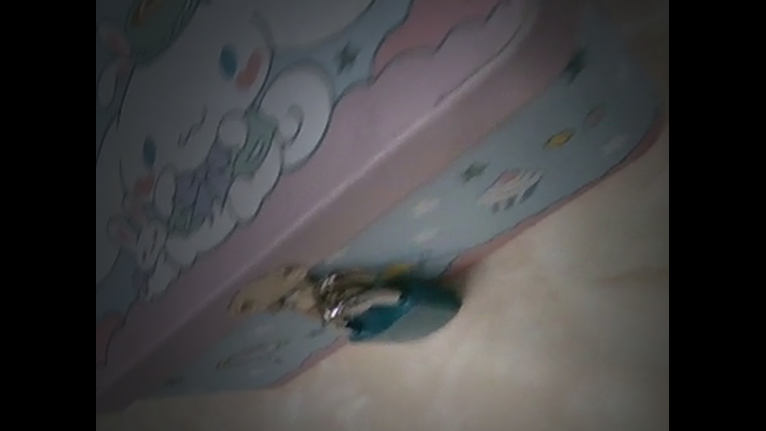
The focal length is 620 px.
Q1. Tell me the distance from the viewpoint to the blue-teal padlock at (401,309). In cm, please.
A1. 16.1 cm.

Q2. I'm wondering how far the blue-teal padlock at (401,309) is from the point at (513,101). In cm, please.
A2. 7.3 cm.

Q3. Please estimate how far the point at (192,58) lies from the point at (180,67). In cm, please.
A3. 0.5 cm.

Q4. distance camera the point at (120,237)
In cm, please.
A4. 16.4 cm.

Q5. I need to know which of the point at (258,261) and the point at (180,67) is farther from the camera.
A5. The point at (180,67).

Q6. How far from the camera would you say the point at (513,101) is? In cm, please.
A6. 10.5 cm.

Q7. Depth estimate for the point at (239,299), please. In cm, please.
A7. 14.0 cm.

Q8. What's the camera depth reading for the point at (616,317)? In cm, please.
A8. 15.1 cm.

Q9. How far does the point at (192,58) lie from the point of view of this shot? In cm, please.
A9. 15.3 cm.

